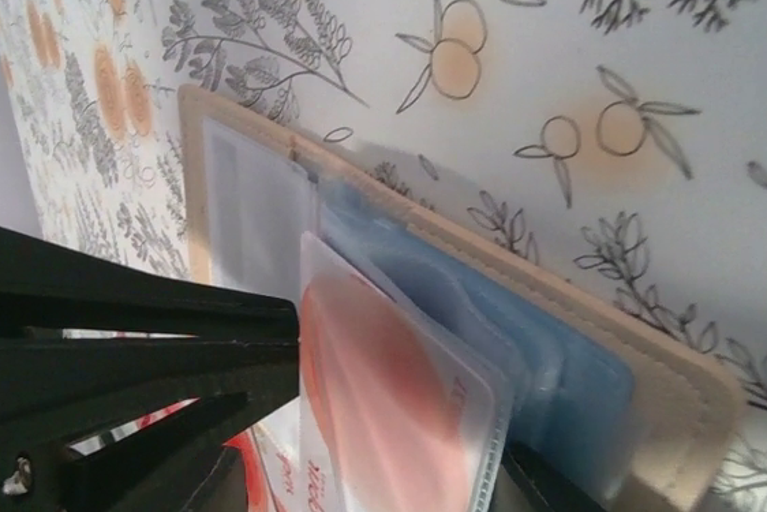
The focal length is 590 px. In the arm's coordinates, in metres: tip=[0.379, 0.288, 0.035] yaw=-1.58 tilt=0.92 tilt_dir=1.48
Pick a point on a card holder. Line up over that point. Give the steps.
Card holder: pixel (685, 396)
Where the gripper would land: (430, 444)
Gap right in the picture ≈ 0.034 m
Gap up in the picture ≈ 0.022 m
Picture right, in the arm's axes = (cos(yaw), sin(yaw)) = (cos(-1.58), sin(-1.58)) = (-0.009, -1.000)
Picture up, in the arm's axes = (-sin(yaw), cos(yaw)) = (1.000, -0.009)
Move = gap right × picture right + gap up × picture up = 0.034 × (-0.009, -1.000) + 0.022 × (1.000, -0.009) = (0.022, -0.034) m
Target = tip + move = (0.379, 0.288) + (0.022, -0.034) = (0.401, 0.254) m
Length of the move = √(0.022² + (-0.034)²) = 0.040 m
Lined up already (within 0.02 m)? 0.040 ≥ 0.02, so no
